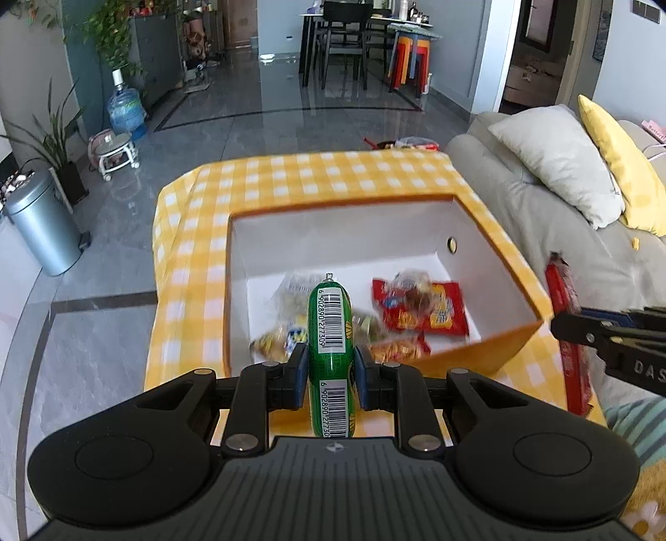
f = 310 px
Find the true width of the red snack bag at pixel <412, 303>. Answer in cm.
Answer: ~6.7 cm
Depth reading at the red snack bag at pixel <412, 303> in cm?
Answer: ~34.7 cm
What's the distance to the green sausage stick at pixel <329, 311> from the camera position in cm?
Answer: ~14.6 cm
